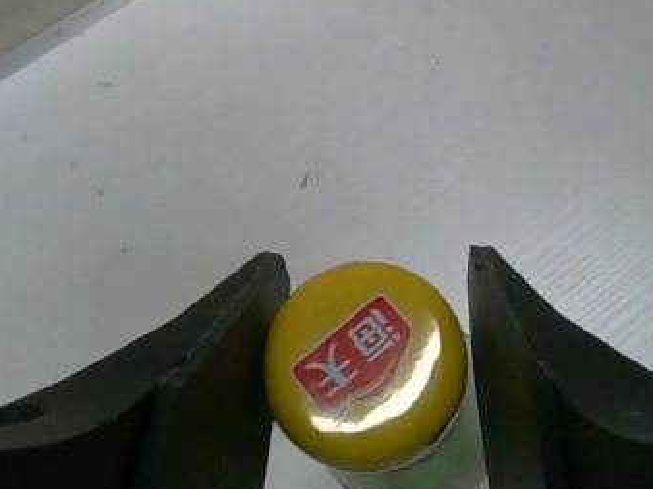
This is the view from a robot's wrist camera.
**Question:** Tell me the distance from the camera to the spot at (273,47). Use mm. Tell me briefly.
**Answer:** Roughly 365 millimeters.

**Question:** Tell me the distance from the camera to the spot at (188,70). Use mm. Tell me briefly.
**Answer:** Roughly 370 millimeters.

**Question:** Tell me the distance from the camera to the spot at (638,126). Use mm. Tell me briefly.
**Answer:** Roughly 318 millimeters.

